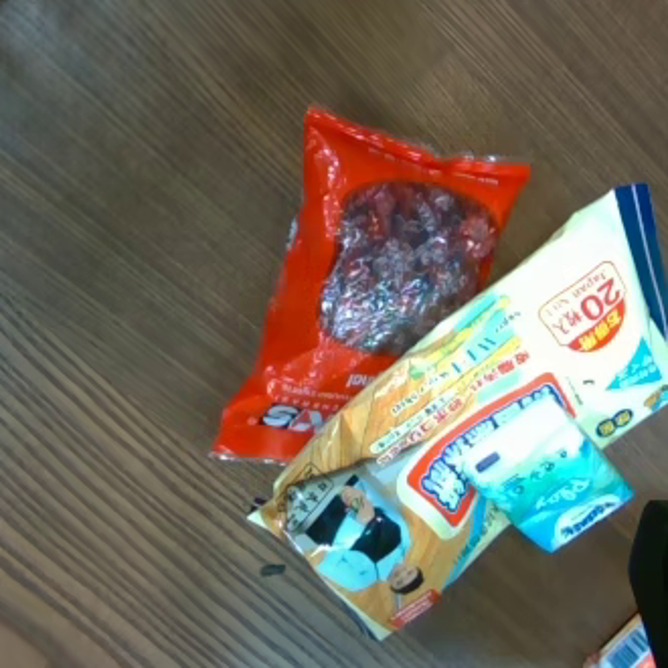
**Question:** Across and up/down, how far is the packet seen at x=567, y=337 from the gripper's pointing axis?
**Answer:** 11.4 centimeters right, 6.5 centimeters down

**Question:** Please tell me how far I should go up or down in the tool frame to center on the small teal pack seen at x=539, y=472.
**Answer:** 12.5 centimeters down

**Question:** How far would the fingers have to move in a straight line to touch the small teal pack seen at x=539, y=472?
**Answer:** 23.0 centimeters

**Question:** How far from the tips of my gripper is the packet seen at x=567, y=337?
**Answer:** 22.1 centimeters

